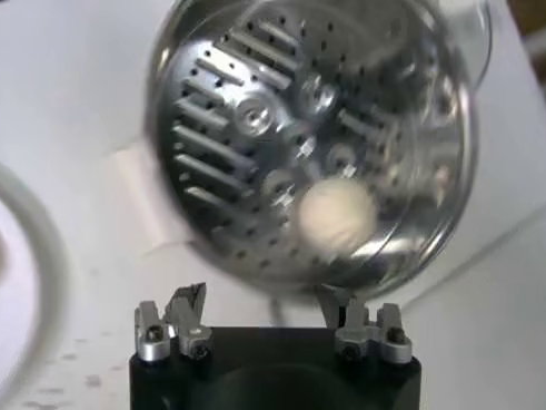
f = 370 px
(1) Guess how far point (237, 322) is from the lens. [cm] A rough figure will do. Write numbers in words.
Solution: forty-nine centimetres
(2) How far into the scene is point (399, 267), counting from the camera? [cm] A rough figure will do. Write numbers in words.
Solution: thirty-four centimetres
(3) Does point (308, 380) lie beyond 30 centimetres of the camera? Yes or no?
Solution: no
